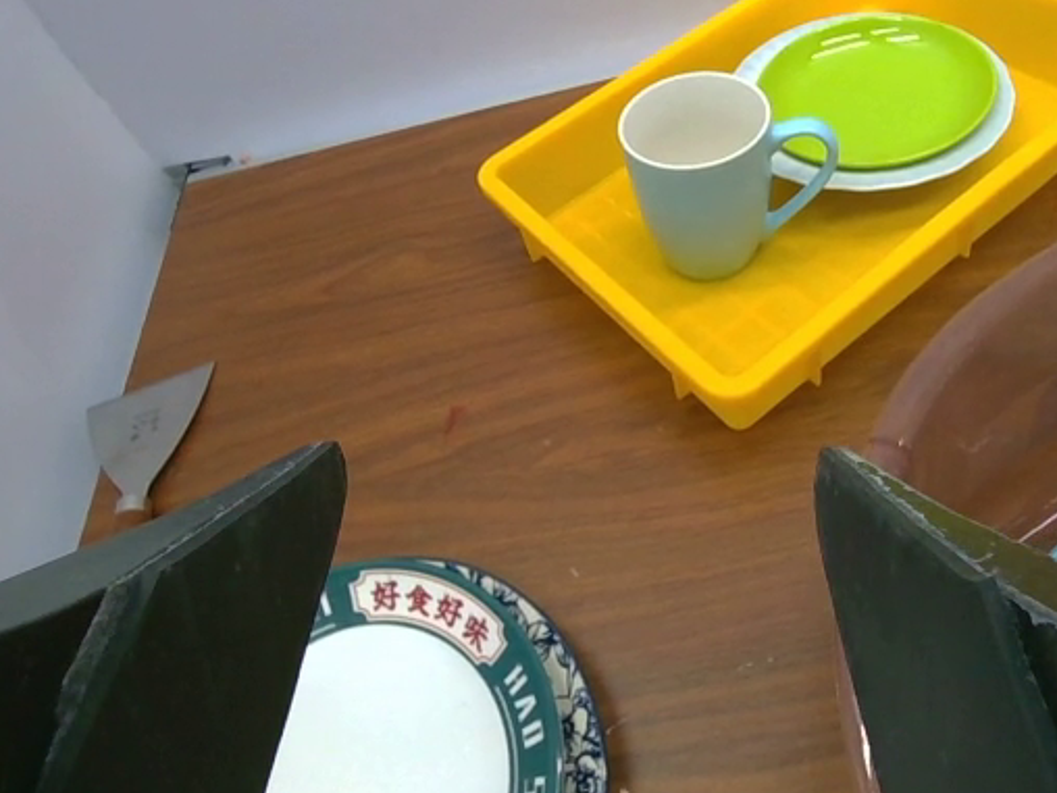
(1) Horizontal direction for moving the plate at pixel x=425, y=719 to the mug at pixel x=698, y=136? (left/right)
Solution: right
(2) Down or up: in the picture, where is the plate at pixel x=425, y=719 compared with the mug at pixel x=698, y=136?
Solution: down
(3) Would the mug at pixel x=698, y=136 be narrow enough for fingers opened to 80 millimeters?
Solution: no
